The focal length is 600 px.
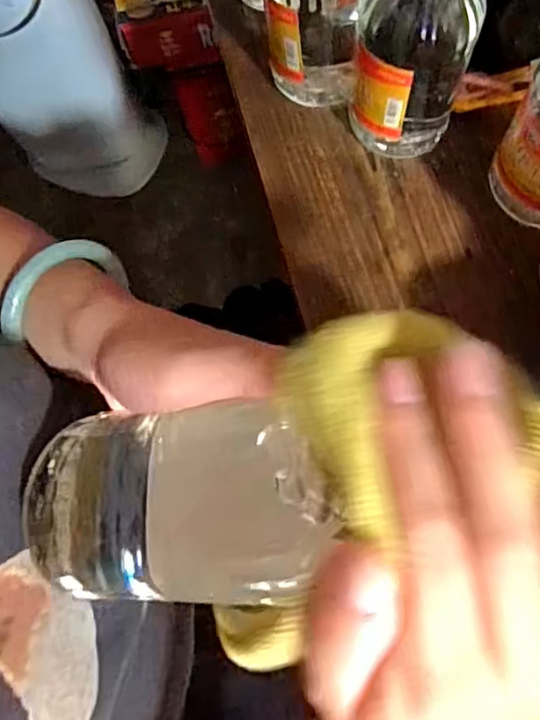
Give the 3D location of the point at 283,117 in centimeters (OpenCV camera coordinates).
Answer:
(1.1, -18.8, 43.1)

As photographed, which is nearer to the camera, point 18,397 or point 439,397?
point 439,397

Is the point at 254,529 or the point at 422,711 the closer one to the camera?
the point at 422,711

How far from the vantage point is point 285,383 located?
219 millimetres

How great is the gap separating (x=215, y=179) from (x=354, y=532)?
1177 mm

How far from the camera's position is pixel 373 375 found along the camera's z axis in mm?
199

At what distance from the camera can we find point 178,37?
89.7cm

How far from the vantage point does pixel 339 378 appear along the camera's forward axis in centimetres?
19.1

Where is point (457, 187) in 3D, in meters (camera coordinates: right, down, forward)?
(0.138, -0.128, 0.415)

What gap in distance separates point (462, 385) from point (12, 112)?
3.970ft

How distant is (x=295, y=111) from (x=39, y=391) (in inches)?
10.61

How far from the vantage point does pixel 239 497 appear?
12.21 inches

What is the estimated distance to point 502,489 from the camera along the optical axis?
0.558 feet

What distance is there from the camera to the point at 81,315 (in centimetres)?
29.0

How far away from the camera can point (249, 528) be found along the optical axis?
1.003 feet

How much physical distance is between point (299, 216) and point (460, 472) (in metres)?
0.282

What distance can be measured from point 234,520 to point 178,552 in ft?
0.088

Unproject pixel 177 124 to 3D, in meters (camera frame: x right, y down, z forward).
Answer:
(-0.187, -0.486, 1.162)

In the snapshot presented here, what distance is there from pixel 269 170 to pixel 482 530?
0.316 metres

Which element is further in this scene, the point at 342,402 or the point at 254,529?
the point at 254,529

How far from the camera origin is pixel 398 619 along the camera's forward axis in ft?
0.598
